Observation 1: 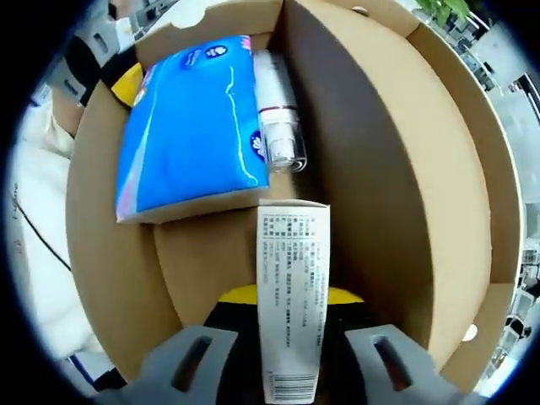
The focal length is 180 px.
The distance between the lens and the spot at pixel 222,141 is 8 cm.
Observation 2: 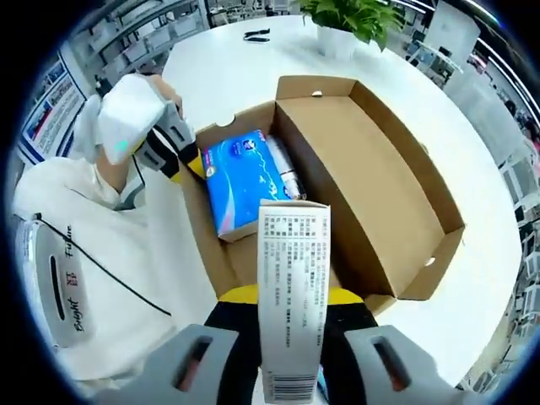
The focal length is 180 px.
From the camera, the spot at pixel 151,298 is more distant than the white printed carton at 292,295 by 14 cm.
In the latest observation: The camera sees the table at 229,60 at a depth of 46 cm.
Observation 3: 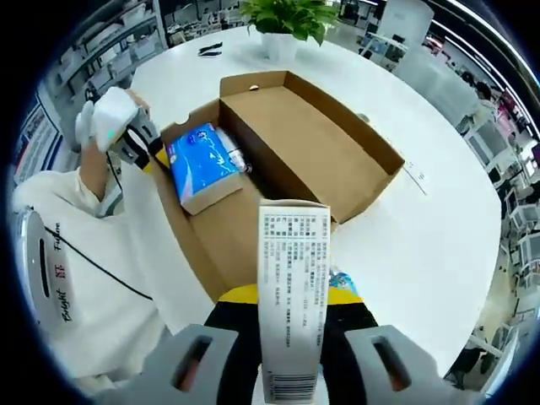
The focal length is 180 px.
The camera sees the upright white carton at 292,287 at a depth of 6 cm.
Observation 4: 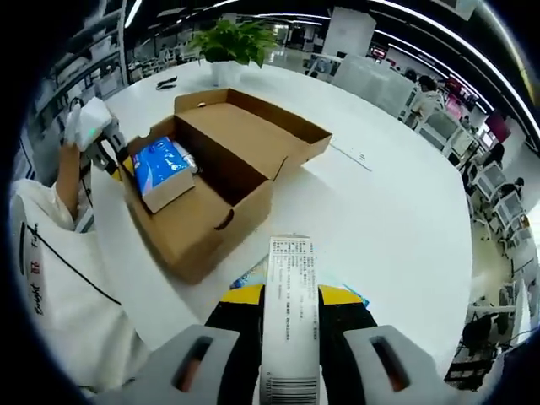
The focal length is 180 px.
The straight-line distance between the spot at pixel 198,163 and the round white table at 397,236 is 42 cm.
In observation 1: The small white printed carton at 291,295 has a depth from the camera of 6 cm.
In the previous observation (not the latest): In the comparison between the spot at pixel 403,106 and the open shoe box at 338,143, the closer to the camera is the open shoe box at 338,143.
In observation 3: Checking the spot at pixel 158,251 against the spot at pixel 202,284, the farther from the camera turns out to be the spot at pixel 158,251.
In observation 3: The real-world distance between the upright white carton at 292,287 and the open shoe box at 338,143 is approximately 25 cm.
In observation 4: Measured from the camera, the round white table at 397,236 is 30 cm away.
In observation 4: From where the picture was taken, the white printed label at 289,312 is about 8 cm away.
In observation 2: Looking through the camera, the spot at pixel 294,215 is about 7 cm away.
